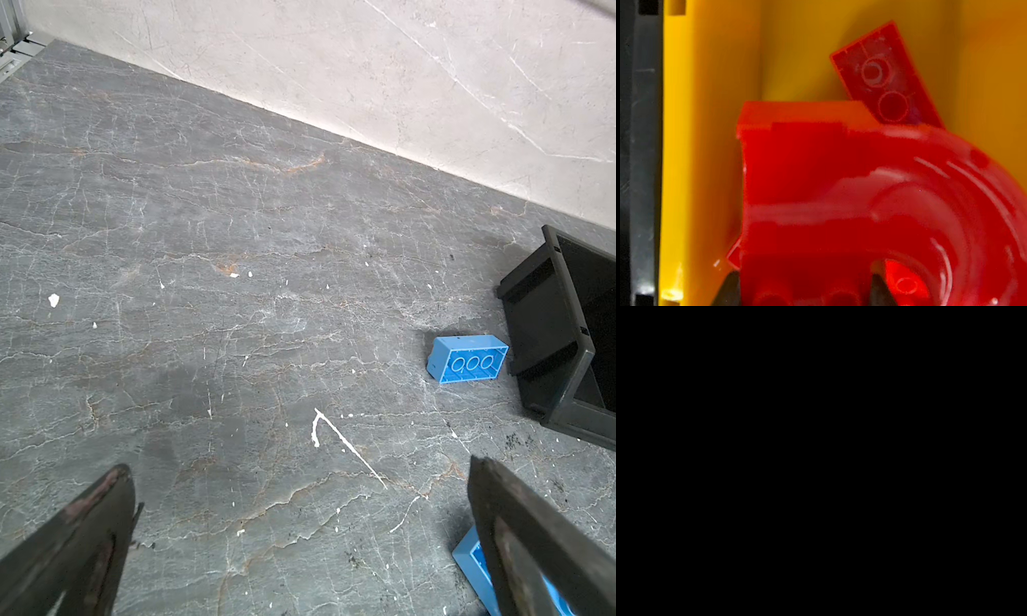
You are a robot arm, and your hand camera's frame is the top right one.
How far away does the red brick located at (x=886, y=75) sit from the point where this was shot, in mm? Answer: Approximately 146 millimetres
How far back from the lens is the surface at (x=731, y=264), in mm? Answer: Approximately 138 millimetres
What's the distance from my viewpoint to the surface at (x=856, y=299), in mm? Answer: Approximately 83 millimetres
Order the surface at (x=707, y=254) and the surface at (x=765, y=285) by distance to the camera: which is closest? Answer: The surface at (x=765, y=285)
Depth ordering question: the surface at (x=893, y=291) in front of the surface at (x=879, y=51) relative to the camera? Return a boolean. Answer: True
